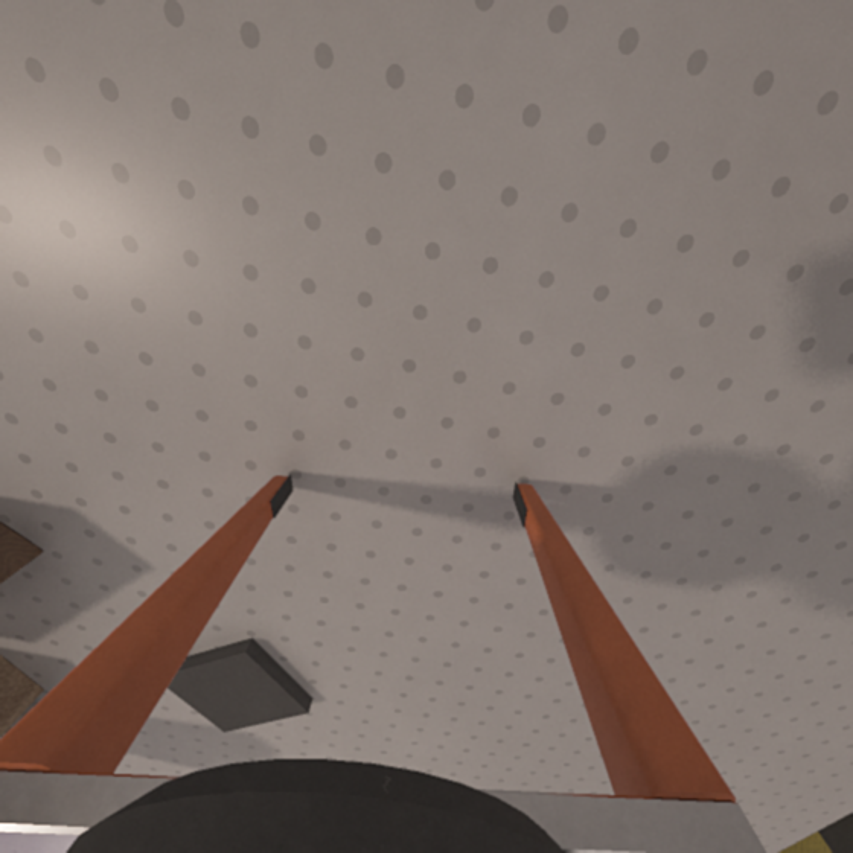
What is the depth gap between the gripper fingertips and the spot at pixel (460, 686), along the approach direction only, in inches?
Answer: About 0.2 in.
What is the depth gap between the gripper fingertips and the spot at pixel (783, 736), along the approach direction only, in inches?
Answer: About 0.3 in.
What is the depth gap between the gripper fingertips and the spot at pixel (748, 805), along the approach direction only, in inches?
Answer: About 0.4 in.
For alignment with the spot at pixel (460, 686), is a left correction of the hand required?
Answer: No.
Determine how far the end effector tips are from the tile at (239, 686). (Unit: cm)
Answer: About 16.1 cm.
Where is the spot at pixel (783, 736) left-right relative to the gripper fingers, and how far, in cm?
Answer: Right 23.2 cm.
